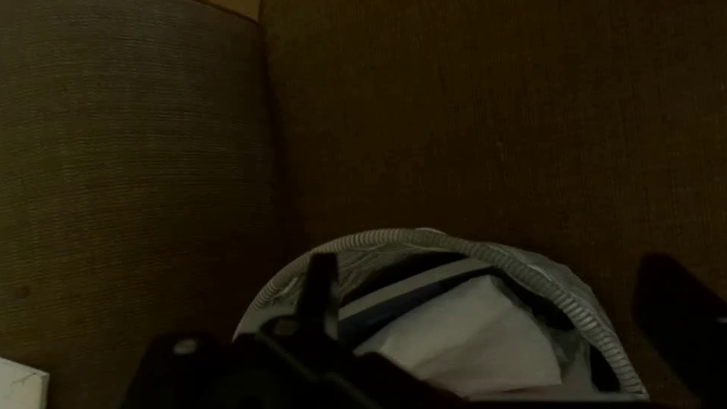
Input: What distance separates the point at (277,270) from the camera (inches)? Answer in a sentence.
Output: The camera is separated from the point at (277,270) by 27.0 inches.
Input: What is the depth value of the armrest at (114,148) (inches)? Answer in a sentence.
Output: The armrest at (114,148) lies at roughly 21.7 inches from the camera.
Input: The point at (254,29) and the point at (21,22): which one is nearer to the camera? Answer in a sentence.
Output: Comparing how far the point at (254,29) and the point at (21,22) are from the camera, the nearer is the point at (21,22).
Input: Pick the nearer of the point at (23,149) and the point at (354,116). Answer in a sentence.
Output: Between the point at (23,149) and the point at (354,116), the one closer to the camera is the point at (23,149).
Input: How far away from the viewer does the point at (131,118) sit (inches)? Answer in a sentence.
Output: The distance from the camera to the point at (131,118) is 22.2 inches.
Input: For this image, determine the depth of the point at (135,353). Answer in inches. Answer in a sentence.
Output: In camera coordinates, the point at (135,353) has a depth of 21.3 inches.
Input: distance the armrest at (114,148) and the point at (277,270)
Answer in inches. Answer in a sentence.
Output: A string stretched from the armrest at (114,148) to the point at (277,270) would measure 9.3 inches.
